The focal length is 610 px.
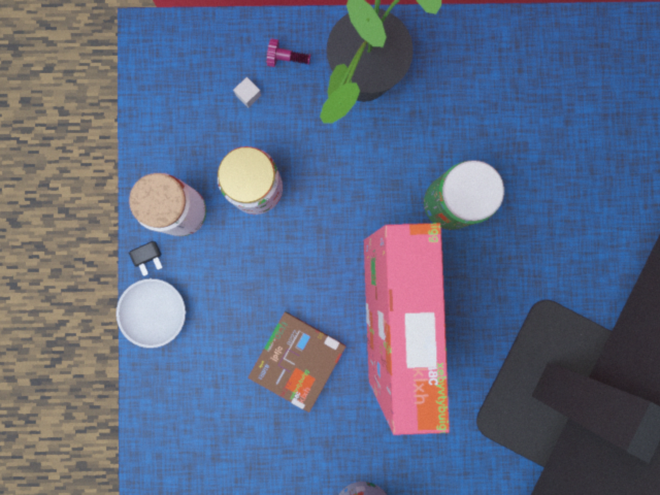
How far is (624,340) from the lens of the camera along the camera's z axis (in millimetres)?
765

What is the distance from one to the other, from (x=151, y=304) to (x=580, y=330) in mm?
621

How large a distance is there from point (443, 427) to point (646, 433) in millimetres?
203

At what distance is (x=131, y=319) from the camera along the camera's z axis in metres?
0.870

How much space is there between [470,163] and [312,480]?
497 mm

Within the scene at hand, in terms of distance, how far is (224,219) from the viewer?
34.93 inches

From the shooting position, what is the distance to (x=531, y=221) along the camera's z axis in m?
0.896

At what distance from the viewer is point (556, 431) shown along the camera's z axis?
34.43 inches

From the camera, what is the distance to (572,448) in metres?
0.755

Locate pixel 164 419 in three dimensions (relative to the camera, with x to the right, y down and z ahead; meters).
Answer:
(-0.239, 0.247, 0.874)

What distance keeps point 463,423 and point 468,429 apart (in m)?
0.012

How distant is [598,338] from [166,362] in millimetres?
626

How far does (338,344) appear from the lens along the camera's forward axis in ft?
2.829

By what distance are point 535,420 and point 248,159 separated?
1.797ft

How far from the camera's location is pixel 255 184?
76.7 centimetres

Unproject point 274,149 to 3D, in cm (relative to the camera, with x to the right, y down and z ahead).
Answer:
(-8.1, -14.5, 89.3)

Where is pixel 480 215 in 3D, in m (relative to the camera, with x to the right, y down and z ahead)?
(0.186, -0.040, 0.755)

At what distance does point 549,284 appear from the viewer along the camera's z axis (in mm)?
893
